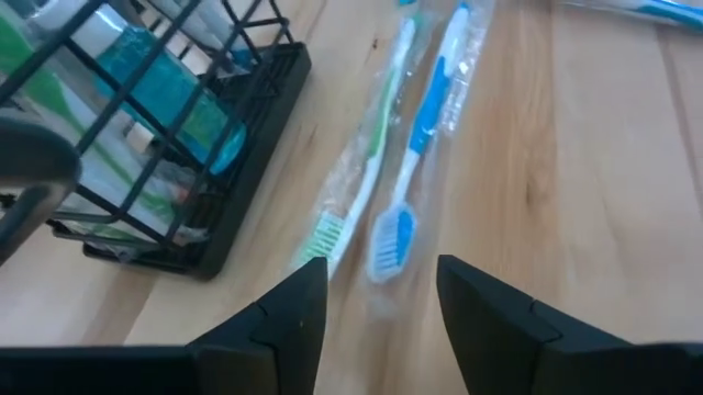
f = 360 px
If a robot mixed up left and right and fetched what it thought was the left one of the small blue bottle at (118, 43) and the toothbrush at (397, 223) in this image, which would it bring, the toothbrush at (397, 223) or the small blue bottle at (118, 43)? -> the toothbrush
With a horizontal ruler's zero at the left edge of the photo, which has the smaller reading, the small blue bottle at (118, 43) or the toothbrush at (397, 223)? -> the small blue bottle
